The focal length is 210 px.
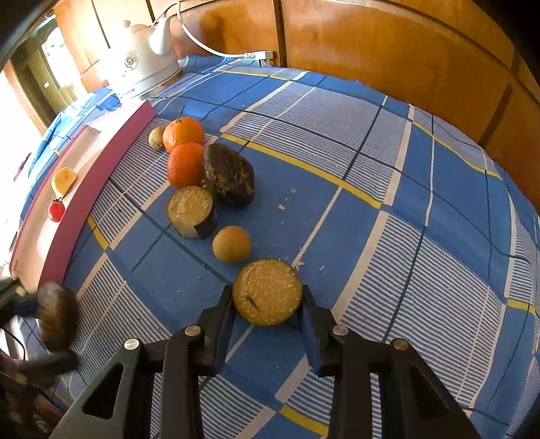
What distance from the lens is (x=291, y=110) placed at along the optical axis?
0.666 feet

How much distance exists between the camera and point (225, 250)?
12.1 cm

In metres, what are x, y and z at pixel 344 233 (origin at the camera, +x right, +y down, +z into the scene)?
(0.054, -0.001, 0.136)

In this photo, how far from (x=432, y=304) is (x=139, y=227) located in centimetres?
23.6

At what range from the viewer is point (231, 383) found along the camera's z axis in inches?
3.91

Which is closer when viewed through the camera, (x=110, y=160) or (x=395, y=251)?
(x=395, y=251)

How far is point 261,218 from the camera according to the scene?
0.15 meters

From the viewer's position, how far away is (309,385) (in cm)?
9.5

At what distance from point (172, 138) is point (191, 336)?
0.17m

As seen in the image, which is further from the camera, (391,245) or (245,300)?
(391,245)

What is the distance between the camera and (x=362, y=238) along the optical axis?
13.3 centimetres

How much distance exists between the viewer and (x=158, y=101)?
25.6cm

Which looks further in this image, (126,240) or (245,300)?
(126,240)

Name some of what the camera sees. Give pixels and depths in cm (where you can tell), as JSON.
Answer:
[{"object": "white kettle", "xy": [145, 64]}, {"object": "small tan fruit", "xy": [156, 137], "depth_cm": 17.6}, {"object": "blue checked cloth", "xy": [388, 209], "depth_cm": 14.0}, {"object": "large dark brown fruit", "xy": [230, 176], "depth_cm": 12.2}, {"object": "pink tray", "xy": [73, 216]}, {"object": "small red fruit", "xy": [56, 210]}]

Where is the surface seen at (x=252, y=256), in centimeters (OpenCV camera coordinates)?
(-0.9, 1.3, 13.6)

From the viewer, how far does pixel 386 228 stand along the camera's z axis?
13.4cm

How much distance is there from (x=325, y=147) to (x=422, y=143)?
0.13m

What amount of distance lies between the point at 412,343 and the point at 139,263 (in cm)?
20.4
